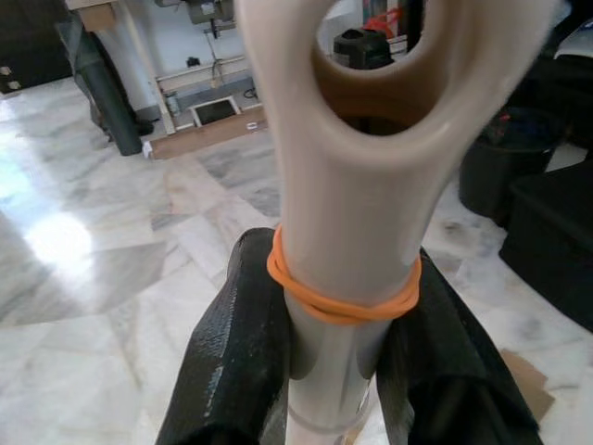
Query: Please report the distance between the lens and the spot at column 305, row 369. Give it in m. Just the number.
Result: 0.080
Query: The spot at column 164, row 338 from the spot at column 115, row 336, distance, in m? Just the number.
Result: 0.154
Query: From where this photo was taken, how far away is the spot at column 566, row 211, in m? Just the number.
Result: 0.860
